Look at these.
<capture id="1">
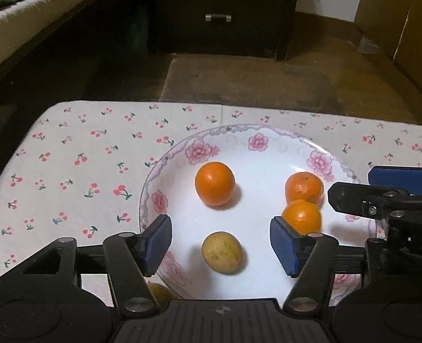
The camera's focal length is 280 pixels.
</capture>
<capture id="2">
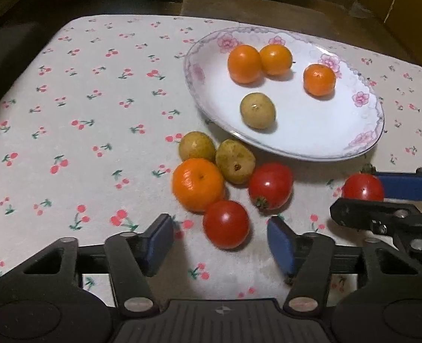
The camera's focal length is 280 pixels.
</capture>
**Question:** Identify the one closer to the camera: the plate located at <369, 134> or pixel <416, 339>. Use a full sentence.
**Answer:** Of the plate located at <369, 134> and pixel <416, 339>, the camera is closer to pixel <416, 339>.

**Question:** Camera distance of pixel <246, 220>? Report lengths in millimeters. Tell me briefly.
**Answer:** Measured from the camera, pixel <246, 220> is 159mm away.

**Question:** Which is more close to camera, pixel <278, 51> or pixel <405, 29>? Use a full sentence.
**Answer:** Weighing pixel <278, 51> against pixel <405, 29> for camera distance, the nearer is pixel <278, 51>.

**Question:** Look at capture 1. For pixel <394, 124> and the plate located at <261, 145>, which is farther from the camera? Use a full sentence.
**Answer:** Between pixel <394, 124> and the plate located at <261, 145>, the more distant from the lens is pixel <394, 124>.

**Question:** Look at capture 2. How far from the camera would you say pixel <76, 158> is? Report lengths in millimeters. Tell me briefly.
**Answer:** Along the camera's viewing axis, pixel <76, 158> is 190mm out.

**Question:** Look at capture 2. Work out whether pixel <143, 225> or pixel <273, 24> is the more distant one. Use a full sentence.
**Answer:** Between pixel <143, 225> and pixel <273, 24>, the one lying at greater depth is pixel <273, 24>.

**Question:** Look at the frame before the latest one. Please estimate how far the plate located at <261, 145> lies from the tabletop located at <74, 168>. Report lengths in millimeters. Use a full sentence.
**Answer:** The estimated distance from the tabletop located at <74, 168> to the plate located at <261, 145> is 189mm.

